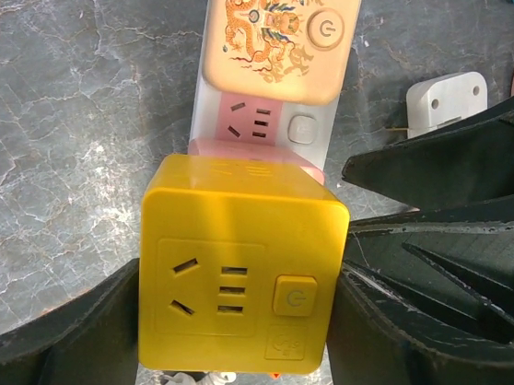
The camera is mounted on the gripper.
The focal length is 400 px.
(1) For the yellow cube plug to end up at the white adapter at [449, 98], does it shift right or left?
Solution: right
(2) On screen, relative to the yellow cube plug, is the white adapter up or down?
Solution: up
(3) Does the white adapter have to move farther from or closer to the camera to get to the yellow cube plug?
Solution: closer
